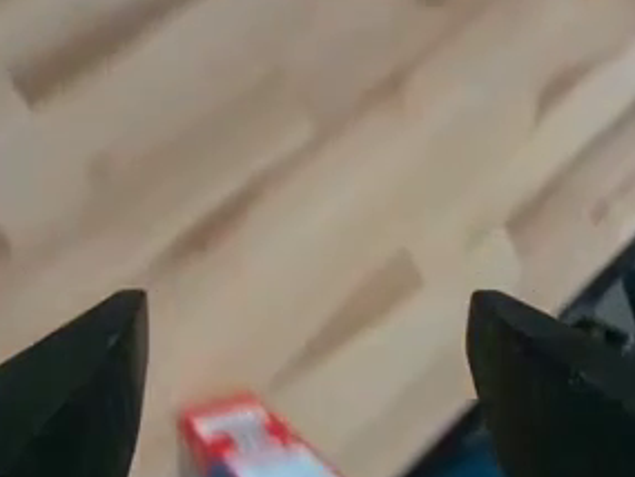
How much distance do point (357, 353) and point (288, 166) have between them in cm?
12.6

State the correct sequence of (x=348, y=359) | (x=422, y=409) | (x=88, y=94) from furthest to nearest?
(x=422, y=409) > (x=348, y=359) > (x=88, y=94)

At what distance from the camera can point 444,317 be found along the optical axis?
46.5cm

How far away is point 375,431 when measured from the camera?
45.6 centimetres

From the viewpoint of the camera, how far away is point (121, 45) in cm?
30.8

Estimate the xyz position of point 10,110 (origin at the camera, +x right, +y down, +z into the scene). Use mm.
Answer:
(-129, -53, 289)

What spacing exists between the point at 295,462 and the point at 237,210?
0.123m

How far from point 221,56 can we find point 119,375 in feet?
0.888

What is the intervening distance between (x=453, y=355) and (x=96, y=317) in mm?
407

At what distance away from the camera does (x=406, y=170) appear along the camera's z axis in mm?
417

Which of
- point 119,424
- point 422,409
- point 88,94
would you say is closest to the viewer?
point 119,424

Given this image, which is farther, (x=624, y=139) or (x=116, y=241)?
(x=624, y=139)

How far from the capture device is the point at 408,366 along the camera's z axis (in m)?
0.458

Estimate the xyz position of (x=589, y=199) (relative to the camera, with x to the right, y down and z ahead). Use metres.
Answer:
(0.186, -0.028, 0.515)

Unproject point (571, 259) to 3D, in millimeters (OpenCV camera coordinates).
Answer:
(175, 14, 521)

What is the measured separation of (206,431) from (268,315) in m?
0.070

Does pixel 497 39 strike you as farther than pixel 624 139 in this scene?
No

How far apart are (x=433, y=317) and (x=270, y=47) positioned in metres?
0.203

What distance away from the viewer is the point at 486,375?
4.08 inches

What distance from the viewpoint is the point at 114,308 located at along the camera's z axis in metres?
0.097

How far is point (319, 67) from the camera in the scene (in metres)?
0.368

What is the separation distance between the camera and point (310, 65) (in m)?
0.365

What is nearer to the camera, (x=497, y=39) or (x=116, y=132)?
(x=116, y=132)
